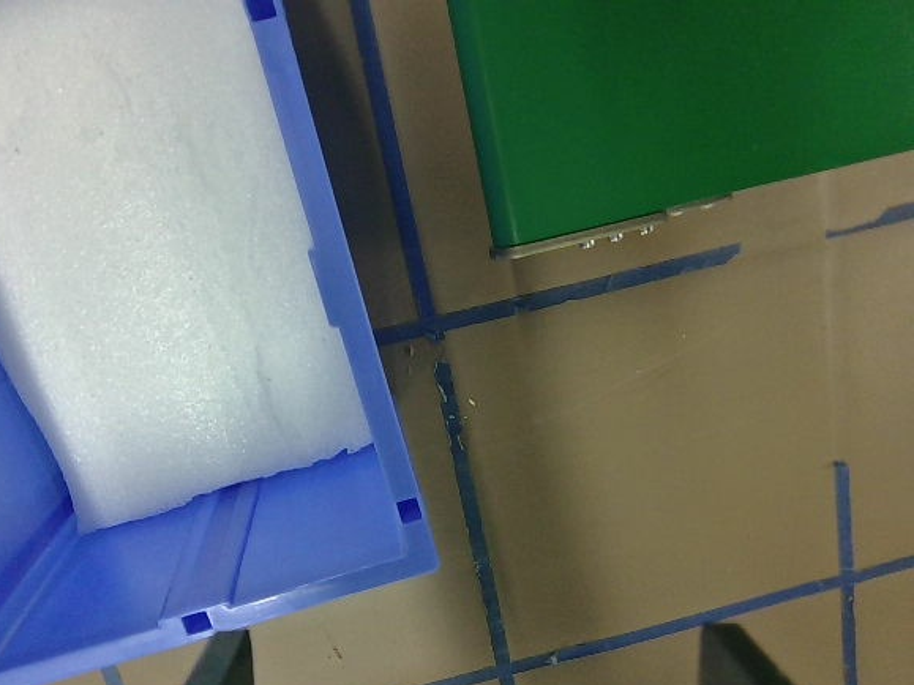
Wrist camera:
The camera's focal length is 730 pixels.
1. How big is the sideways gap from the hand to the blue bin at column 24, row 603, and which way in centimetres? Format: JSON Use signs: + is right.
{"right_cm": -18.8}
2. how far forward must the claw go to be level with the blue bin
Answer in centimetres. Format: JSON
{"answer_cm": 16.3}
